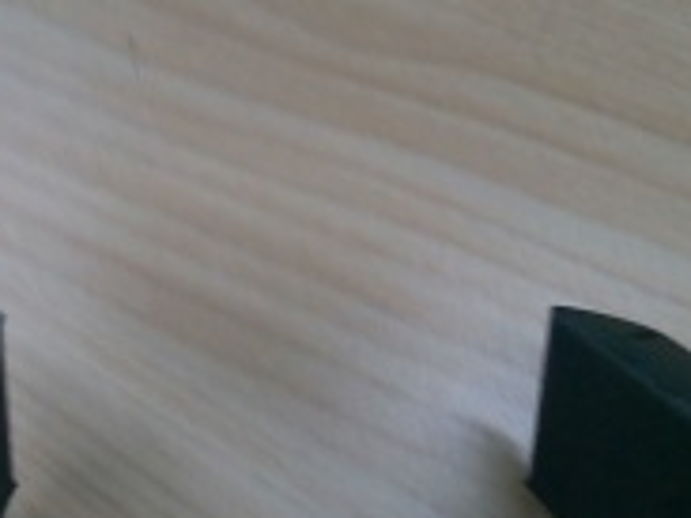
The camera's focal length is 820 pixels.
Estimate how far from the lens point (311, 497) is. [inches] 4.2
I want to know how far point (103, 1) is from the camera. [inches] 6.2
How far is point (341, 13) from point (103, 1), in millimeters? 46
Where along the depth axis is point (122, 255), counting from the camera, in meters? 0.124
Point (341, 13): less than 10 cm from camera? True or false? False.
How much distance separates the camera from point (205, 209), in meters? 0.130
